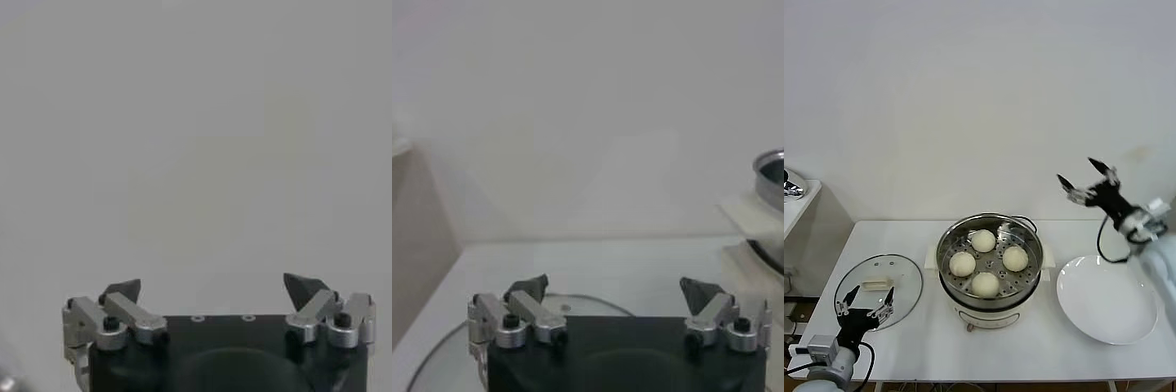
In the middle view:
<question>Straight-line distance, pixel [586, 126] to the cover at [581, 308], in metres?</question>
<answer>about 0.308 m</answer>
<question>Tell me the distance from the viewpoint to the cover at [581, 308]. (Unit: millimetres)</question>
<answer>about 486 mm</answer>
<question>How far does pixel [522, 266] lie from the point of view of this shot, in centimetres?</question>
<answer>about 59.9 cm</answer>
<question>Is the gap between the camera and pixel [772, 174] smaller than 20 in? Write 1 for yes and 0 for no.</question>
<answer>1</answer>
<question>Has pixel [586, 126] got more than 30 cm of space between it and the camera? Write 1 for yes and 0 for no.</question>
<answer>1</answer>
